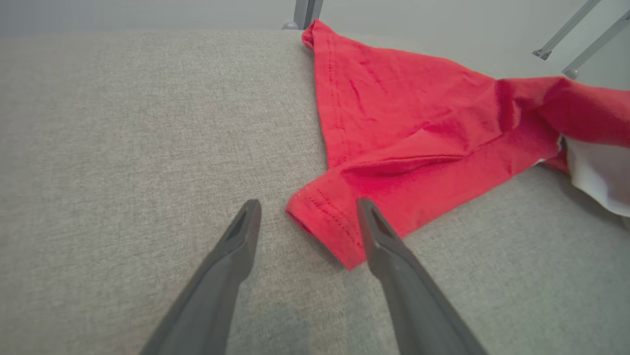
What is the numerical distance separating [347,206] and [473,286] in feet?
0.280

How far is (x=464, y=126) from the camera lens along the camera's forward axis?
166mm

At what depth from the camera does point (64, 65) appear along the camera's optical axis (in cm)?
15.6

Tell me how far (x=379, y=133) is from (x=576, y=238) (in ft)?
0.542

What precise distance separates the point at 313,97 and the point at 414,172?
9.6 centimetres

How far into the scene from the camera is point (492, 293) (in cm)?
13.2

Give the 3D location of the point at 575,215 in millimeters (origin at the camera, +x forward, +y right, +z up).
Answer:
(181, 205, -22)

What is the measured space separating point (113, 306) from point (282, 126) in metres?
0.127

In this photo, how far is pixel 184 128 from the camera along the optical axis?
14.5 cm

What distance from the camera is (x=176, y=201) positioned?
0.392 feet

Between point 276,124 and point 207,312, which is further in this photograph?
point 276,124

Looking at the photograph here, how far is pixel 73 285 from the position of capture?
9.2 centimetres

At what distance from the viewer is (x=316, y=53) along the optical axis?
0.641 ft

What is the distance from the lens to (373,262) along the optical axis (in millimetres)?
83

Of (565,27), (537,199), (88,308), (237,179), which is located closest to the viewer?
(88,308)

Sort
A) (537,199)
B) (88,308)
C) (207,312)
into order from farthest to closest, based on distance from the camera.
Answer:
1. (537,199)
2. (88,308)
3. (207,312)

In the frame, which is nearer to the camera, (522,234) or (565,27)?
(522,234)

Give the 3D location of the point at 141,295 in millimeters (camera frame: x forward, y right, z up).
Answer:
(96, -71, -44)

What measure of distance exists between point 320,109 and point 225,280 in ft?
0.434

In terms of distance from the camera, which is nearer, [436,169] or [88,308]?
[88,308]

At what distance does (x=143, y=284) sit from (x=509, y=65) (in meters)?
0.518

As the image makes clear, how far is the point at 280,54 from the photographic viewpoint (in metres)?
0.220

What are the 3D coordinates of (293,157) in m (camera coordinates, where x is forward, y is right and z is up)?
(0.151, -0.014, 0.019)
